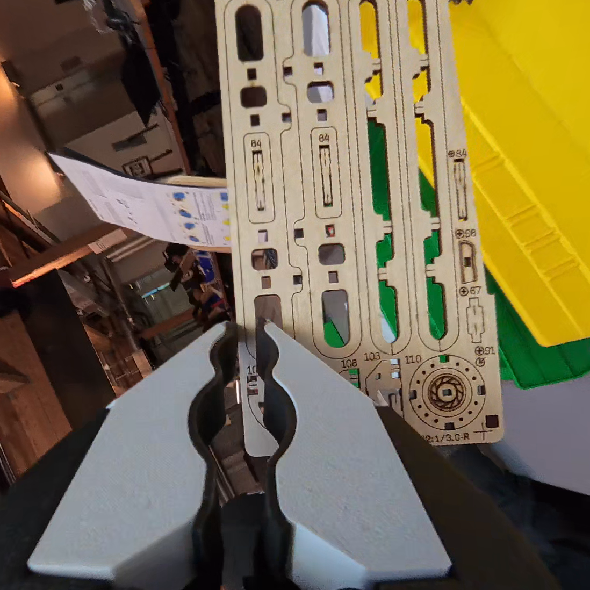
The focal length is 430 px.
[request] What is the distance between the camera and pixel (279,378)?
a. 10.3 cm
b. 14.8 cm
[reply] a. 10.3 cm
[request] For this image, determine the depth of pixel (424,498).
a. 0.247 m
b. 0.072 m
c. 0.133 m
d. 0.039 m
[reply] b. 0.072 m
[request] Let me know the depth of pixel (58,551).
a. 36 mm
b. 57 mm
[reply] b. 57 mm
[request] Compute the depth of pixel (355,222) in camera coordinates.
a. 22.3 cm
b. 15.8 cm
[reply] b. 15.8 cm
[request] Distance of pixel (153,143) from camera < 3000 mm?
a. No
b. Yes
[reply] a. No
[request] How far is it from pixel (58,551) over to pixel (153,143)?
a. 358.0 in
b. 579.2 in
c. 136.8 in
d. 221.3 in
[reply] d. 221.3 in
